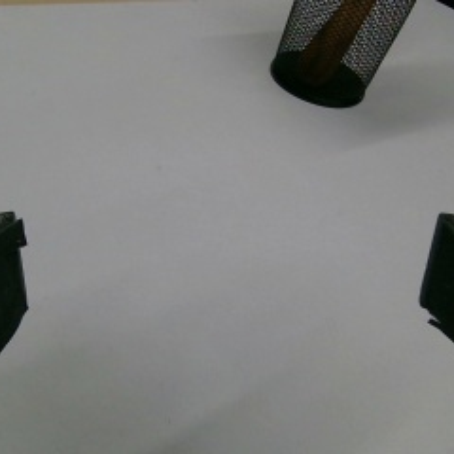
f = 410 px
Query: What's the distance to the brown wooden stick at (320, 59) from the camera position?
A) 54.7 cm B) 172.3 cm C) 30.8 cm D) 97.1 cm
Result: C
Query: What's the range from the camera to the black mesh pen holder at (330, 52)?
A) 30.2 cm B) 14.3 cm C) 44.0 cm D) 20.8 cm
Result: A
